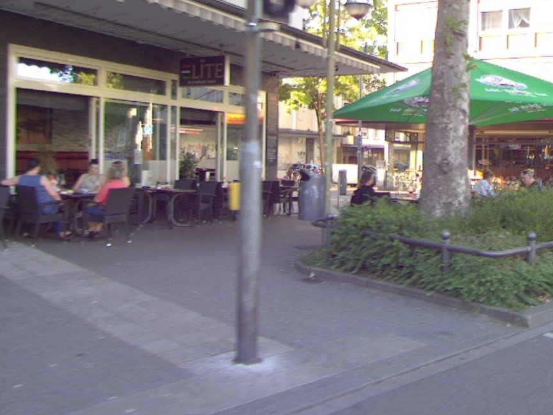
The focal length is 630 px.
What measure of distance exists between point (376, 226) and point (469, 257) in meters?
1.37

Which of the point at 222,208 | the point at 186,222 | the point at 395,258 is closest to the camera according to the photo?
the point at 395,258

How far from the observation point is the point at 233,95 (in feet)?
52.6

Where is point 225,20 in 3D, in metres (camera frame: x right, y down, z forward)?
(-0.80, -2.85, 9.94)

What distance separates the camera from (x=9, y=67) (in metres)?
10.3

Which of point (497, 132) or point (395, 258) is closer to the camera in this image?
point (395, 258)

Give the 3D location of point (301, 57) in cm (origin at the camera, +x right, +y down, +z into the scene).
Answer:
(62, -346, 1499)

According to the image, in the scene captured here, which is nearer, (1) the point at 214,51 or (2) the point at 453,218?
(2) the point at 453,218

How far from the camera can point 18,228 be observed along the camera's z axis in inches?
386

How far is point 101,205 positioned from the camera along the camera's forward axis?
9.88 metres

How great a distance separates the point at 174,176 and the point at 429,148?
8525 mm

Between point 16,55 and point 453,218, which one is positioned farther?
point 16,55

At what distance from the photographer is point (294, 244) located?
1034cm

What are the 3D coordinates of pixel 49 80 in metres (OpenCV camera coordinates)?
(-3.83, -2.08, 10.95)

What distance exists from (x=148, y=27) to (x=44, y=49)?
1.81 m

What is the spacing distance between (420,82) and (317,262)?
3858 mm

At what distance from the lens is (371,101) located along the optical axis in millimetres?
10637

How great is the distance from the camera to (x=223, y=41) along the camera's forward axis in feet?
42.3

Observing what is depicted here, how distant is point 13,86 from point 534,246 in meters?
8.39

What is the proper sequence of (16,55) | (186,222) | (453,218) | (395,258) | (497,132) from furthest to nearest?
1. (497,132)
2. (186,222)
3. (16,55)
4. (453,218)
5. (395,258)

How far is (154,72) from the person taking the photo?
13067 millimetres

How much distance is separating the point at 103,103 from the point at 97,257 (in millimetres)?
4172

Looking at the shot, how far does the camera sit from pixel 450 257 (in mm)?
6484
